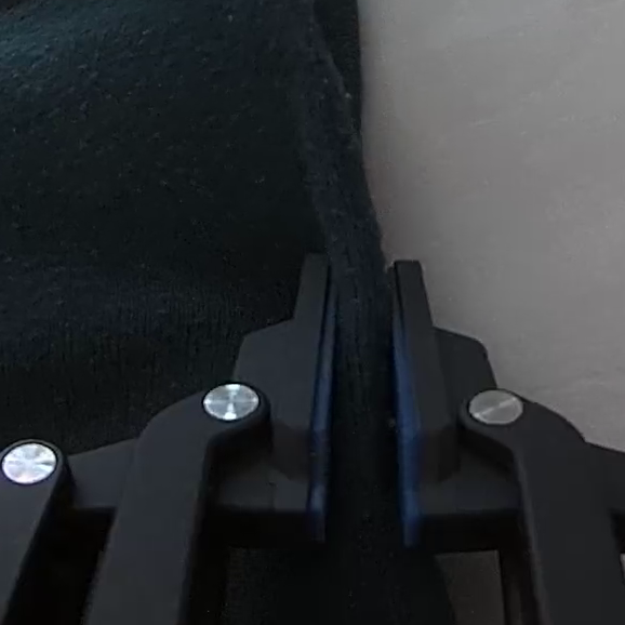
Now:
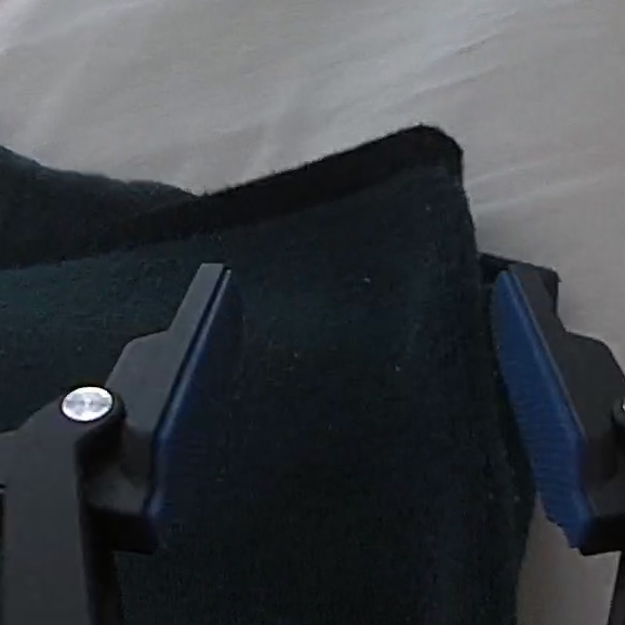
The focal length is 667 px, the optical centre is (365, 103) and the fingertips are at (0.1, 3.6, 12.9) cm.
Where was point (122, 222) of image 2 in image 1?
out of view
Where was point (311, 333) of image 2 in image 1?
[158, 15]
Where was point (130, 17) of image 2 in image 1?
out of view
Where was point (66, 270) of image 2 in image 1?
out of view
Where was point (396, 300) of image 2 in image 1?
out of view
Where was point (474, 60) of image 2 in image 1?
out of view
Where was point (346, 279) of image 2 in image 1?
out of view
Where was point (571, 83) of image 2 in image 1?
out of view
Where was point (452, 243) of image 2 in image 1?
out of view
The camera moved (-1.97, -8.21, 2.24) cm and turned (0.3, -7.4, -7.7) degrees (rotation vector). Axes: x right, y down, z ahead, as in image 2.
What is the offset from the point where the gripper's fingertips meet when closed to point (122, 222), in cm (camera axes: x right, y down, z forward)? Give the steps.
In image 1: out of view, so can't triangulate
Depth ≈ 18.1 cm
Right of the camera ≈ -7.0 cm
Down from the camera ≈ 3.4 cm
Offset = (right, down, depth) - fingertips = (-7.0, 3.4, 18.1) - (0.1, 3.6, 12.9) = (-7.1, -0.2, 5.2) cm
Between the fingers? no
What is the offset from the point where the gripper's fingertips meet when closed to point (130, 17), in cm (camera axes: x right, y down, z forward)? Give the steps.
In image 1: out of view, so can't triangulate
Depth ≈ 26.4 cm
Right of the camera ≈ -9.8 cm
Down from the camera ≈ -3.6 cm
Offset = (right, down, depth) - fingertips = (-9.8, -3.6, 26.4) - (0.1, 3.6, 12.9) = (-9.9, -7.2, 13.5) cm
Between the fingers? no
